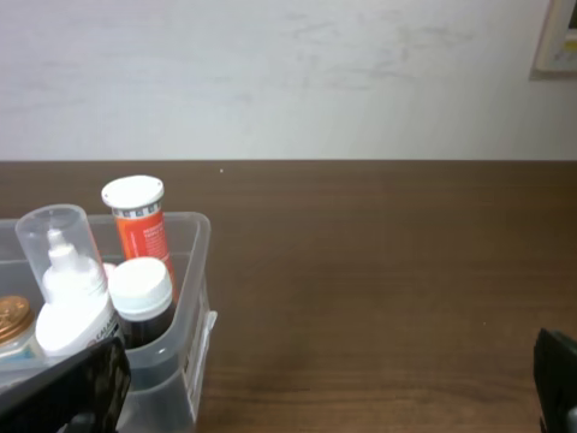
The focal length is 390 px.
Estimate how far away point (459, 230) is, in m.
0.453
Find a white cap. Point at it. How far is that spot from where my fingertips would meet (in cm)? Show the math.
Where the fingertips would meet: at (314, 358), depth ~ 9.5 cm
White cap: at (141, 282), depth ~ 20.2 cm
Ahead = object depth - fingertip depth = 20.2 - 9.5 = 10.7 cm
Right of the fingertips ~ -9.0 cm
Down from the fingertips ~ 0.0 cm
Total distance = sqrt(ahead**2 + right**2 + down**2) = sqrt(10.7**2 + (-9.0)**2 + 0.0**2) = 14.0 cm
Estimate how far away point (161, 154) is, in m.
0.624
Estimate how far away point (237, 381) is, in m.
0.281
